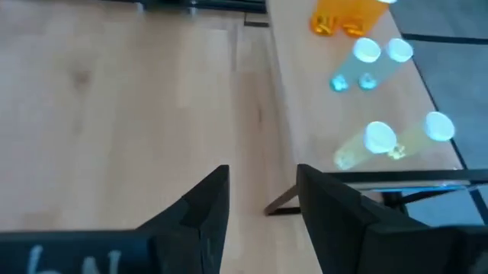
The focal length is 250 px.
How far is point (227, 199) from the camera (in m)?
0.091
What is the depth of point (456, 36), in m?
2.056
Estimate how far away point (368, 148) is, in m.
0.207
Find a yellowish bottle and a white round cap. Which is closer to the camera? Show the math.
Yellowish bottle: pixel (374, 141), depth ≈ 20.4 cm
White round cap: pixel (367, 49), depth ≈ 25.2 cm
Comparison: 20.4 < 25.2
Closer: yellowish bottle
